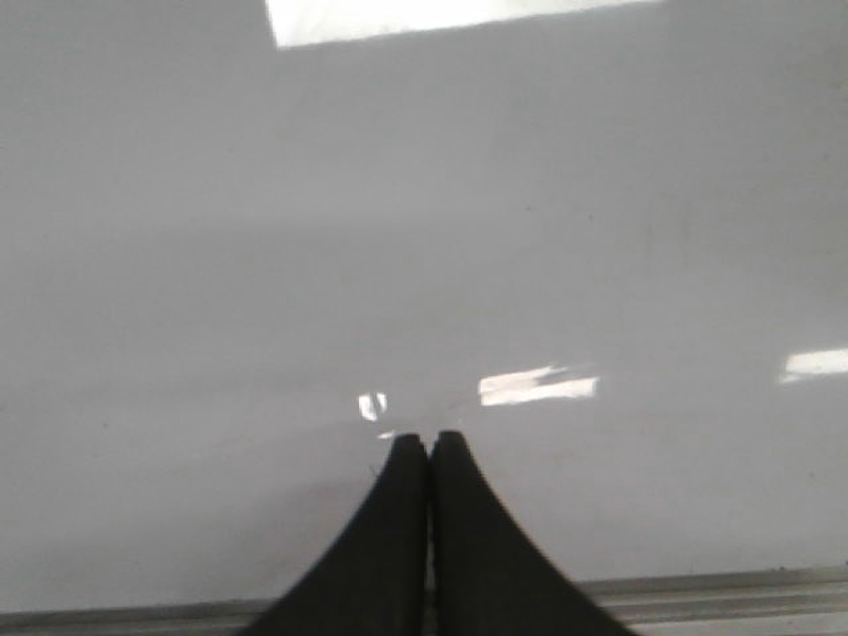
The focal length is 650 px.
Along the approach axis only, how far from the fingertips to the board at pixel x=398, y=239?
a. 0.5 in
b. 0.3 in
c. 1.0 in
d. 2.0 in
d
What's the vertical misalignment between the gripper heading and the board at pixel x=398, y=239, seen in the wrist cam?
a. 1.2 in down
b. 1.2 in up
b
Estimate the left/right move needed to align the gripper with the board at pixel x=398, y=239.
0.3 in left
